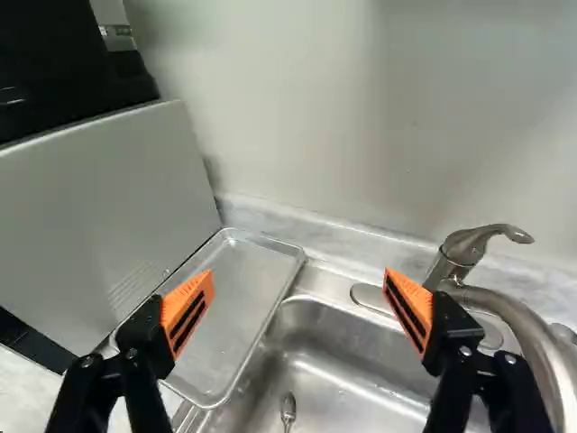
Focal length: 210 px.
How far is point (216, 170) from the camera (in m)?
0.523
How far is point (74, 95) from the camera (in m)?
0.251
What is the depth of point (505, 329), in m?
0.361
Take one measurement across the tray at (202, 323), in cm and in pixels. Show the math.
Physical size: about 32.3 cm
Edge pixels: (169, 386), (252, 233)
Size in pixels = sqrt((252 - 169)^2 + (386 - 233)^2) = 174 px
